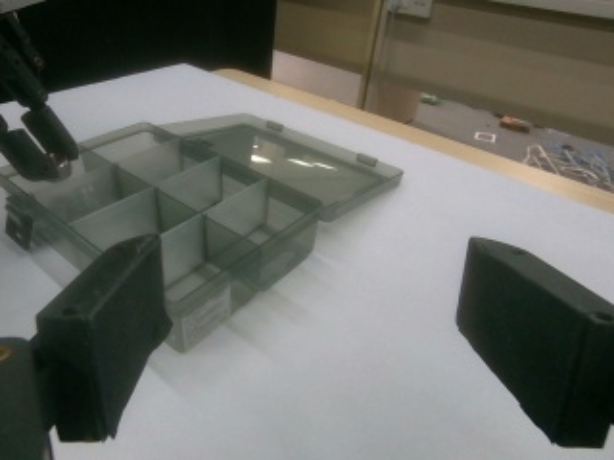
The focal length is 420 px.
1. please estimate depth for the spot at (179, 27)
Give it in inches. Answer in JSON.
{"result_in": 39.2}
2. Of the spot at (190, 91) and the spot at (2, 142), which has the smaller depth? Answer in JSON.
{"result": "spot at (2, 142)"}
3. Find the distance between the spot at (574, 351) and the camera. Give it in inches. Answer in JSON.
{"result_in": 2.7}
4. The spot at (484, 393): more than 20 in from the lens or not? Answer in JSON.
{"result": false}
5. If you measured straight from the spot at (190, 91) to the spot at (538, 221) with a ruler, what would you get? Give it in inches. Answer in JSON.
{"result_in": 17.0}
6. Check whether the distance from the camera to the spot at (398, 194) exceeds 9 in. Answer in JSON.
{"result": true}
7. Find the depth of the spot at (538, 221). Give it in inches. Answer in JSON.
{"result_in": 14.6}
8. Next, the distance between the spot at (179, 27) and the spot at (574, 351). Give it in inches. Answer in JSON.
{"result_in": 44.1}
